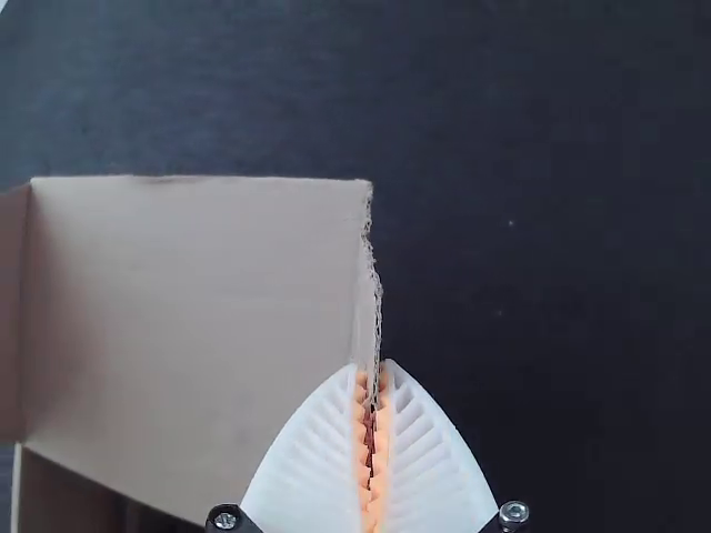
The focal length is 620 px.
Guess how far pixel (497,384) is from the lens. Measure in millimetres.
about 270 millimetres
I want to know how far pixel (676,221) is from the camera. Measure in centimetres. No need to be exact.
about 26 centimetres
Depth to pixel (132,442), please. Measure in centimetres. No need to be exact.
about 21 centimetres
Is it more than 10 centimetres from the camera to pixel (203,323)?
yep
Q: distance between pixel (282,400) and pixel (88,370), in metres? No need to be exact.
about 0.09 metres
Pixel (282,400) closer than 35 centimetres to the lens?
yep
